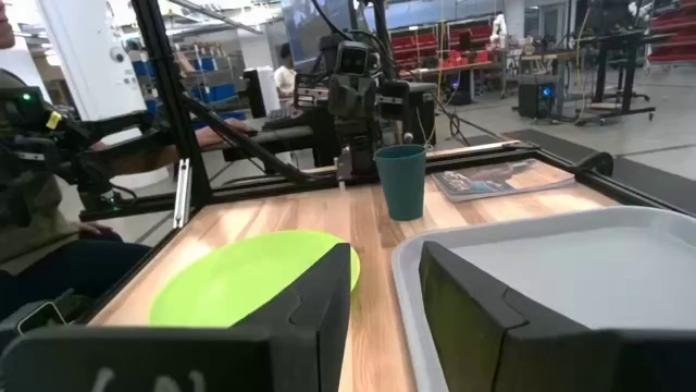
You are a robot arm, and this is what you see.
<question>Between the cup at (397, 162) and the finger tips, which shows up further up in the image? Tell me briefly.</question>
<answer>In the image, the cup at (397, 162) appears further up.</answer>
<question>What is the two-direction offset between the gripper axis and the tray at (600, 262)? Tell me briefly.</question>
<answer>Go 268 millimeters right and 148 millimeters down.</answer>
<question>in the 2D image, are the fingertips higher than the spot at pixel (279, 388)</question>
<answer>Yes.</answer>
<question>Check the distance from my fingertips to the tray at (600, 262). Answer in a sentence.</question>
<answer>The gap from the gripper tips to the tray at (600, 262) is around 390 millimeters.</answer>
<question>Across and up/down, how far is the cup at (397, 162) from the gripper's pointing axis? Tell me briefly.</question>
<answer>Move the gripper 59 millimeters right and 75 millimeters down.</answer>
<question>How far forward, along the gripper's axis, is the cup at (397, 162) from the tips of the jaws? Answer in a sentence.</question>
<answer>Depth-wise, along the approach, the cup at (397, 162) lies in front of the fingers by 394 millimeters.</answer>
